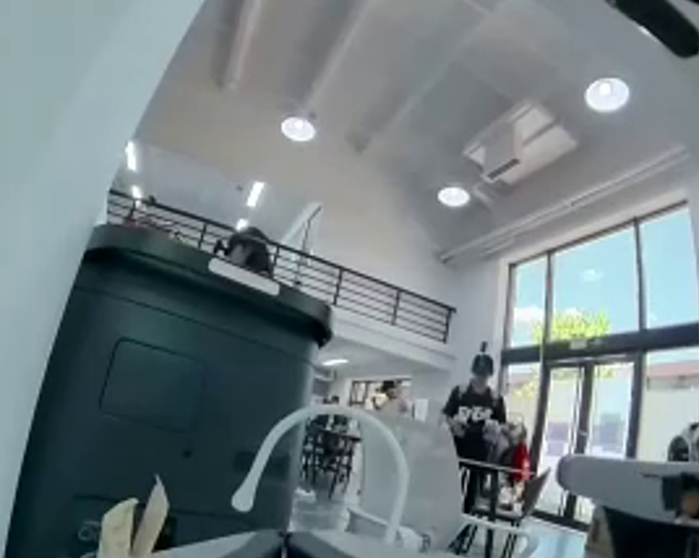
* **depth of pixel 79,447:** 1.5 ft
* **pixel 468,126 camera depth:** 19.1 ft
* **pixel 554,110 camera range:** 17.0 ft
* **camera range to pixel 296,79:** 19.0 ft
